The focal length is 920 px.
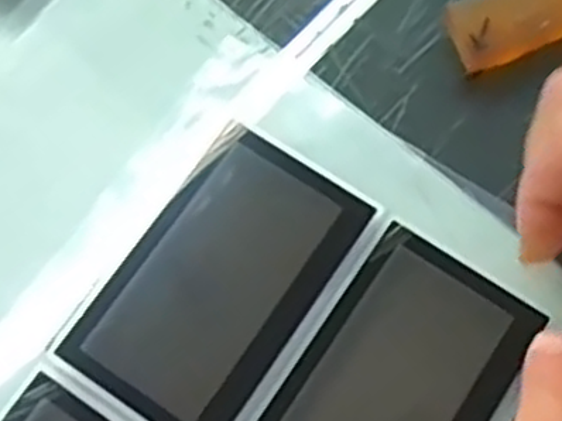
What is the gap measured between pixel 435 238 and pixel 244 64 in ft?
0.264

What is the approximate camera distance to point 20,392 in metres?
0.258

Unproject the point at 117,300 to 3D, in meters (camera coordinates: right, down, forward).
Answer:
(-0.046, 0.026, 0.267)

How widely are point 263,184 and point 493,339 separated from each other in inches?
3.17

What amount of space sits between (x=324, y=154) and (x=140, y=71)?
67mm

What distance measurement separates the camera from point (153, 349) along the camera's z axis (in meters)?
0.262

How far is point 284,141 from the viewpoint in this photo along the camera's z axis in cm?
27.7

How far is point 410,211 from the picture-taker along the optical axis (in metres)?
0.272

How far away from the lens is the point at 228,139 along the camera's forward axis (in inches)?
10.99

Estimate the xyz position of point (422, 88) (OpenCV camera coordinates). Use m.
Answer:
(0.044, -0.038, 0.282)

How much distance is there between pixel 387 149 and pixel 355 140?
0.010 metres

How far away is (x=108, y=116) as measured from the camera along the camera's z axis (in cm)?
29.1

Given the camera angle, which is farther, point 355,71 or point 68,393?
point 355,71

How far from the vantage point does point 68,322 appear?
0.868ft

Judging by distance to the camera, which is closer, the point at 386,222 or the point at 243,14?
the point at 386,222

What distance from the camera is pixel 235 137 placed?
0.914 feet

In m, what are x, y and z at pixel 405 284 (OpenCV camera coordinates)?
(0.036, 0.021, 0.264)

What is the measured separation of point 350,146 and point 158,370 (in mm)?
87

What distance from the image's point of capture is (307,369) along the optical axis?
26.0 cm

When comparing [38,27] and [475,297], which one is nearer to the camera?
[475,297]

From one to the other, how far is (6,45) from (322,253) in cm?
12.5
